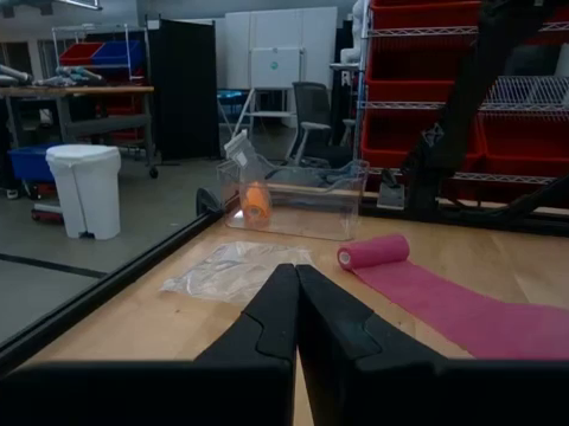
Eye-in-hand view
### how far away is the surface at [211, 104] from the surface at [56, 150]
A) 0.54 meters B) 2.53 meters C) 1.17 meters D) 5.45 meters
B)

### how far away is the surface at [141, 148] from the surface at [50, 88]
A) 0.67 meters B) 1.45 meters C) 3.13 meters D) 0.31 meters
B)

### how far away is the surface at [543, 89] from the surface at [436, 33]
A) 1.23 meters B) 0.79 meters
B)

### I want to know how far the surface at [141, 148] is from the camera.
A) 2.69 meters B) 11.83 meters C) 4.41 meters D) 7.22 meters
C)

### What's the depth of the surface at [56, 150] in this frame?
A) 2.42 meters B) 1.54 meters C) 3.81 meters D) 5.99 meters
A)

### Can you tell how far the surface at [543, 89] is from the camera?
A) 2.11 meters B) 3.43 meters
A)

